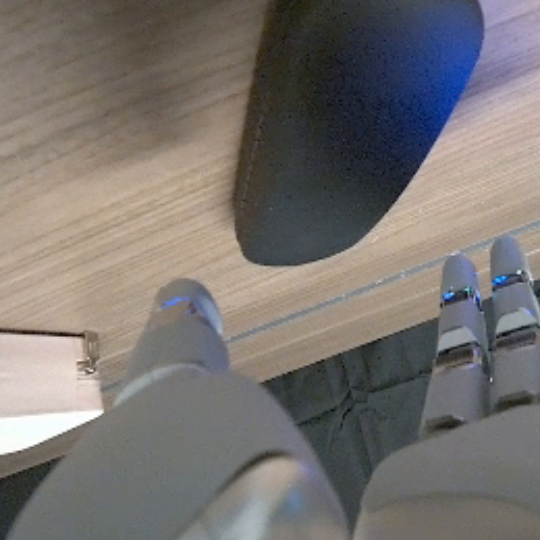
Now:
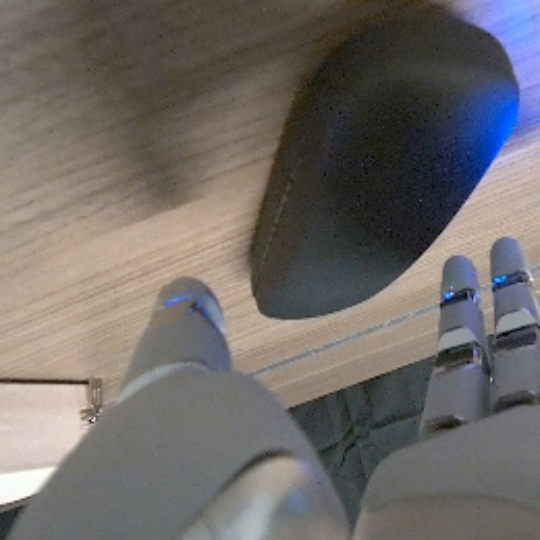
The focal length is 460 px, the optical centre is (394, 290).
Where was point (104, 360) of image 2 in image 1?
[98, 312]
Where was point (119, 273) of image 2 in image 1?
[105, 216]
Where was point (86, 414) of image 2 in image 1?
[82, 365]
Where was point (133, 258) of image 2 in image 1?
[118, 201]
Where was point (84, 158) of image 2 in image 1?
[59, 90]
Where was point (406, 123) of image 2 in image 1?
[370, 48]
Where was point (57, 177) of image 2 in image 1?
[34, 109]
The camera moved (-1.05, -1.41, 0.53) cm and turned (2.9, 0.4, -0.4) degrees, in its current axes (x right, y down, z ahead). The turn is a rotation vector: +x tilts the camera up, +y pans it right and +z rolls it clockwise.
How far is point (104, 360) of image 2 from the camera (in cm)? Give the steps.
In image 1: (98, 312)
Lens distortion: small, but non-square pixels can throw off triangulation
Estimated depth ≈ 29.0 cm
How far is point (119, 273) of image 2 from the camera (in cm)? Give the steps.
In image 1: (105, 216)
Lens distortion: small, but non-square pixels can throw off triangulation
Estimated depth ≈ 20.5 cm
